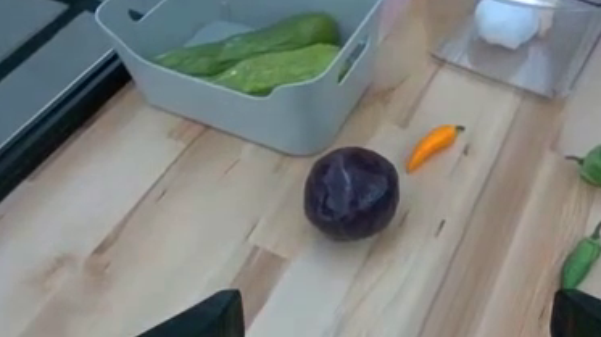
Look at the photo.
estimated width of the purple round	0.063 meters
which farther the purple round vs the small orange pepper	The small orange pepper
